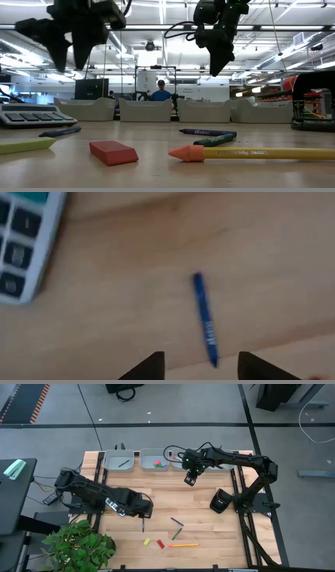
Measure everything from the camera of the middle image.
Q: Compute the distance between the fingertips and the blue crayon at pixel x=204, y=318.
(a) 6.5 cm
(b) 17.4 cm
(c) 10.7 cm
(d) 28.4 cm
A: (c) 10.7 cm
